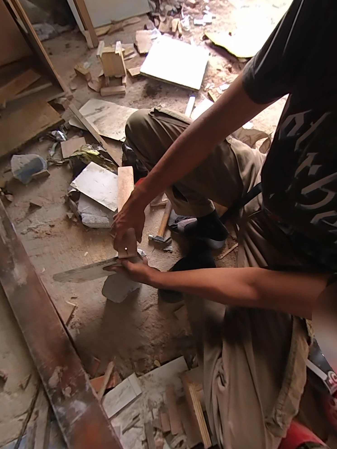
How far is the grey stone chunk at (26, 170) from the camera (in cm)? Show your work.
Edge pixels: (10, 168), (47, 168)
True size ~ 18.1 cm
Apparent size = 47 - 10 = 37 px
Focal length ~ 170 px
Distance from the camera = focal length * true size / apparent size = 170 * 18.1 / 37 = 83.2 cm
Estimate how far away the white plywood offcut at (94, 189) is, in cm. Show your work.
Edge pixels: (72, 181), (117, 208)
True size ~ 23.2 cm
Apparent size = sqrt((117 - 72)**2 + (208 - 181)**2) = 52 px
Distance from the camera = focal length * true size / apparent size = 170 * 23.2 / 52 = 75.8 cm
